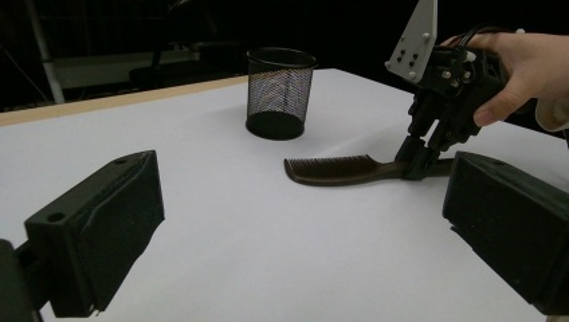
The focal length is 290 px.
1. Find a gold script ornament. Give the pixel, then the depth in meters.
I don't see any gold script ornament in this image.
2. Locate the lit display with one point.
There isn't a lit display in this view.
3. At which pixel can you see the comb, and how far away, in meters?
(336, 169), 0.32 metres
